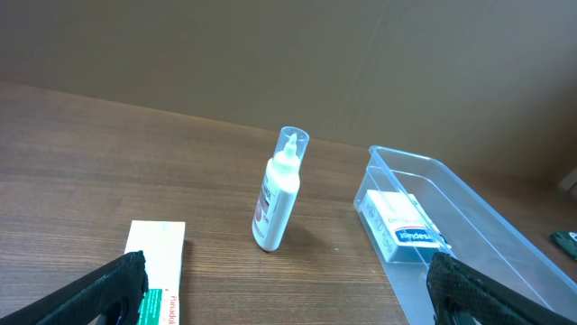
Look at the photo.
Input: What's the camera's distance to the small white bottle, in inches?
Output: 11.3 inches
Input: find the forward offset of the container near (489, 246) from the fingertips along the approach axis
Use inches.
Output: 8.0 inches
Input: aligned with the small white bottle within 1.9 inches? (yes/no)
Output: No
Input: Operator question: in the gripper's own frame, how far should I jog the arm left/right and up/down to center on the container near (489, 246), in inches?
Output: 9.7 inches right; 6.9 inches down
